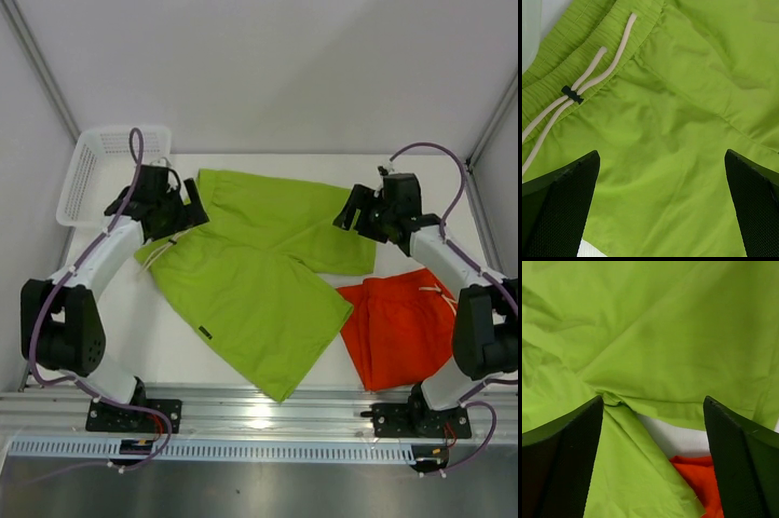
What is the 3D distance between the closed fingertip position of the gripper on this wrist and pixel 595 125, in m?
0.121

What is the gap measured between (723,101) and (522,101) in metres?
0.238

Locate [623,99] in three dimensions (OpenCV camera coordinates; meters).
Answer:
(-0.032, -0.034, 0.247)

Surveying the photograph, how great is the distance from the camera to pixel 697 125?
276 mm

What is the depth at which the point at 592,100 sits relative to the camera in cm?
23.9

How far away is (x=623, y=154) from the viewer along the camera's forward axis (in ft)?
0.836

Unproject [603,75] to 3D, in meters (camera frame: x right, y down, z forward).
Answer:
(-0.052, -0.059, 0.229)

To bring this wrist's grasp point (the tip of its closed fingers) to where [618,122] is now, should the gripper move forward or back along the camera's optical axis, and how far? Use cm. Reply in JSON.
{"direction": "forward", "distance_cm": 10.1}

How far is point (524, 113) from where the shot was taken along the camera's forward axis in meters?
0.213

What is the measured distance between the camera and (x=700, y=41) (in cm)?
25.3

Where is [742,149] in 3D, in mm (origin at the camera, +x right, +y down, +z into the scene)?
(141, 31, 301)

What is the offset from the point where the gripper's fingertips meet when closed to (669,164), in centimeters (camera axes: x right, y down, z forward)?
(1.7, 2.9, 12.2)

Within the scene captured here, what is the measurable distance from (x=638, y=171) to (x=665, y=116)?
0.079 m

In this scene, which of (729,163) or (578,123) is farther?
(578,123)

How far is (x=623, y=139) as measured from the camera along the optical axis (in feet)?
0.832

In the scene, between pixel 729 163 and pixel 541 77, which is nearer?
pixel 729 163

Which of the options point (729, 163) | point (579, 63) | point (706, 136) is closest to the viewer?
point (729, 163)

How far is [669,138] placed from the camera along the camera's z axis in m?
0.263

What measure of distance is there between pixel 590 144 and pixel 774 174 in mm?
197

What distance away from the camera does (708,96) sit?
0.269m

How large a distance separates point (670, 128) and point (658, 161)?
0.045 m

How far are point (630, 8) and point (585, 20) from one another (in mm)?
50

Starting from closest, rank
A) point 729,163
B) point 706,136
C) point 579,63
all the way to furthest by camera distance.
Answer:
point 729,163 → point 579,63 → point 706,136

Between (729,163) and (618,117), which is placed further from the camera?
(618,117)

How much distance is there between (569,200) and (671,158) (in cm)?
17.8

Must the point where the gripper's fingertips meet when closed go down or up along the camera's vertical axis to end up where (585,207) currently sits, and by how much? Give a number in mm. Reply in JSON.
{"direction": "down", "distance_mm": 28}

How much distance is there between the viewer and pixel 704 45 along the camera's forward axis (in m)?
0.254
